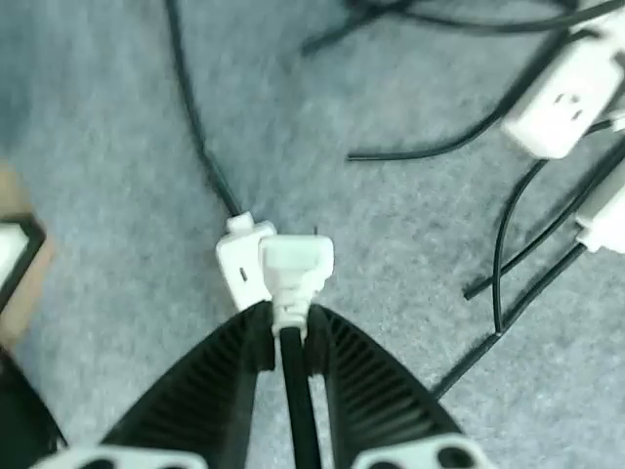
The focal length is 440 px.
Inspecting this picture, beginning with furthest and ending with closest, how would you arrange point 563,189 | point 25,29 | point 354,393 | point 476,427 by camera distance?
point 476,427, point 563,189, point 25,29, point 354,393

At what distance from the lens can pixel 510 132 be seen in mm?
213

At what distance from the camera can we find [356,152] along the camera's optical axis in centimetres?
21.3

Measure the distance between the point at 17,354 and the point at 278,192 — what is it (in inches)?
6.10

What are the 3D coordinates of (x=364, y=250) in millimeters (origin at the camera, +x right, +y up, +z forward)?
(21, -8, 224)

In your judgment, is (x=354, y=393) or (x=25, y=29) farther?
(x=25, y=29)

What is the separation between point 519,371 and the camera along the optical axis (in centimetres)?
24.8

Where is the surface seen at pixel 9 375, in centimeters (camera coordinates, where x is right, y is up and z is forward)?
(-15.9, -7.1, 22.2)

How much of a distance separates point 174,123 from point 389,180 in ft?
0.344

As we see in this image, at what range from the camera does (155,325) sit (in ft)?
0.736

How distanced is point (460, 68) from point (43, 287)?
226 mm

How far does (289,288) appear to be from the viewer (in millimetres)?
128

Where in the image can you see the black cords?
(192, 117)

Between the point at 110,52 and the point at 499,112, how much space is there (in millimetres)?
180

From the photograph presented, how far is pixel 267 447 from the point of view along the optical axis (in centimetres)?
24.6

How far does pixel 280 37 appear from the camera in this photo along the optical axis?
0.651 ft

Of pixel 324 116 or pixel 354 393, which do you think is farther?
pixel 324 116

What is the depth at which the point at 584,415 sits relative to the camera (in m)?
0.259
